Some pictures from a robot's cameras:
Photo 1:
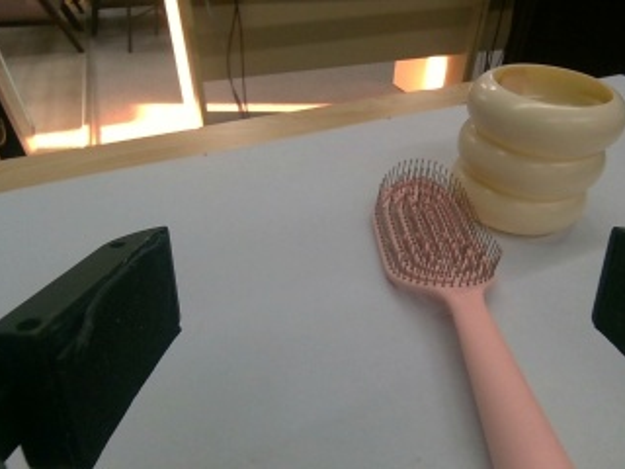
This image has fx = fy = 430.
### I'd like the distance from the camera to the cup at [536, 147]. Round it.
Approximately 26 centimetres.

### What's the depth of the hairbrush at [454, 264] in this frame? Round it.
The camera is 27 centimetres from the hairbrush at [454, 264].

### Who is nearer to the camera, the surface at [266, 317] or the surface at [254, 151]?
Closer: the surface at [266, 317]

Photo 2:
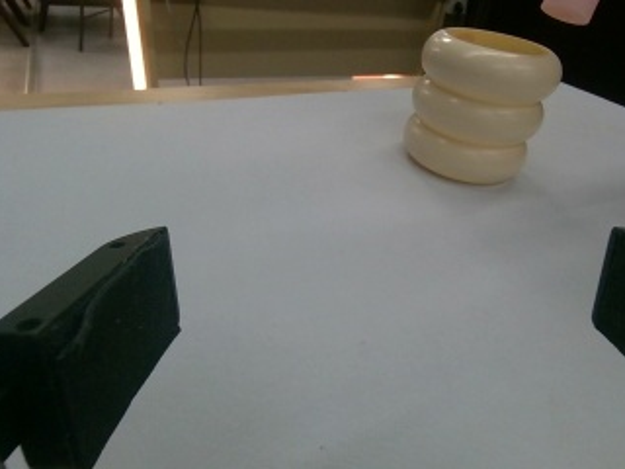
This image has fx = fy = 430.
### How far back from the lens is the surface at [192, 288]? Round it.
Depth: 21 centimetres.

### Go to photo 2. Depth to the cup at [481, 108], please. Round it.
Looks like 29 centimetres.

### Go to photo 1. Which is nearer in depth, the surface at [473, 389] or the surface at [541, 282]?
The surface at [473, 389].

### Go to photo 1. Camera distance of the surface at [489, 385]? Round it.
Its depth is about 19 centimetres.

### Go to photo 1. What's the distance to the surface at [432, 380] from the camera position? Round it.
Estimated at 22 centimetres.

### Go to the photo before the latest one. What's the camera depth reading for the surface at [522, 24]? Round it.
Roughly 141 centimetres.

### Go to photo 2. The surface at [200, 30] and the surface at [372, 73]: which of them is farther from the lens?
The farther one is the surface at [372, 73].

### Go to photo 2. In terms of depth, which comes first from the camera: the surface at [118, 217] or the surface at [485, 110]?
the surface at [118, 217]

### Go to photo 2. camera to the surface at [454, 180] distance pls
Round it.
Depth: 33 centimetres.

